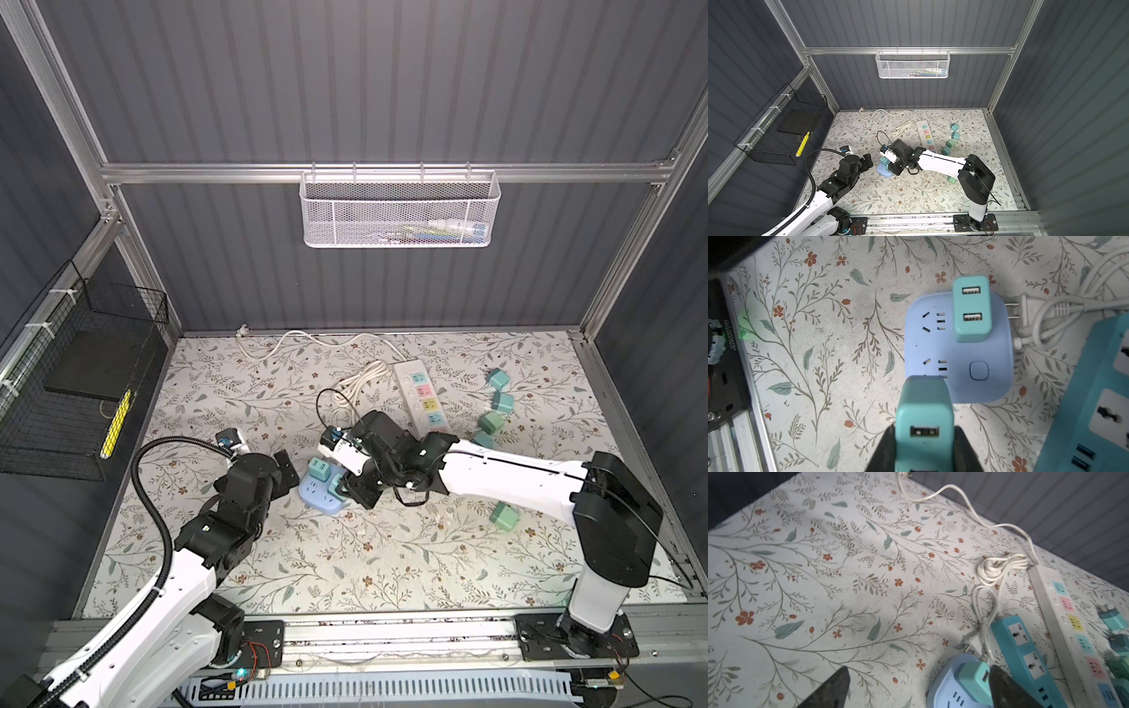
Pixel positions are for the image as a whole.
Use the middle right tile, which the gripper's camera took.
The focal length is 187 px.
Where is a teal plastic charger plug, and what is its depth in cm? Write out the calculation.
Location: (922, 399)
Endpoints: (894, 436), (953, 437)
Size in pixels = sqrt((953 - 894)^2 + (437 - 436)^2) = 59 px
Actual size: about 2.4 cm
Depth = focal length * actual size / size in pixels = 187 * 2.4 / 59 = 7.6 cm
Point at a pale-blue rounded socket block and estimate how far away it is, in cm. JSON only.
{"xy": [986, 381], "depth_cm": 16.2}
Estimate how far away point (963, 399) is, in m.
0.163
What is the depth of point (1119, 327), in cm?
15.1
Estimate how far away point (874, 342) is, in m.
0.217
